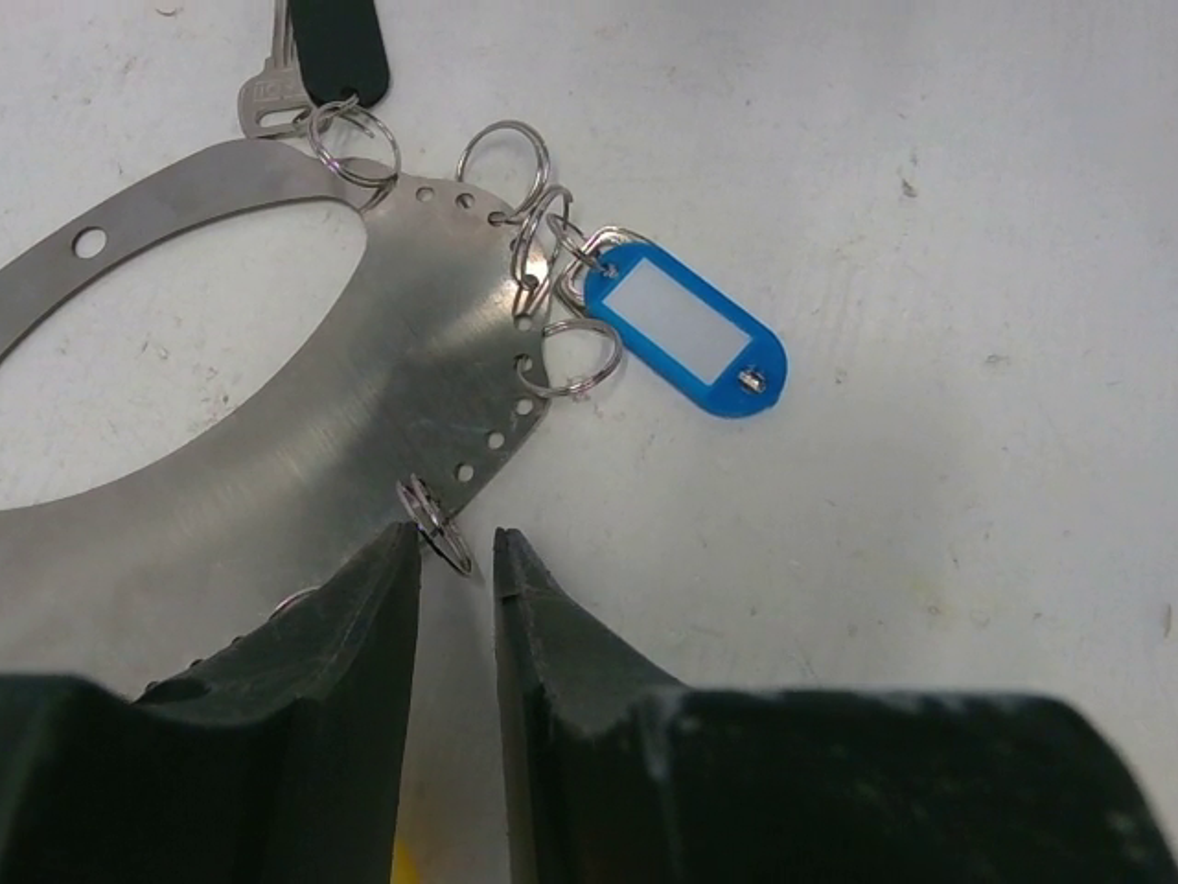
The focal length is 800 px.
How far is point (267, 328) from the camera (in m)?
0.18
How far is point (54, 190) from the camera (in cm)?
20.0
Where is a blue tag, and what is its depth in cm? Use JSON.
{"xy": [689, 330], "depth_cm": 17.1}
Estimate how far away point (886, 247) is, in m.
0.18
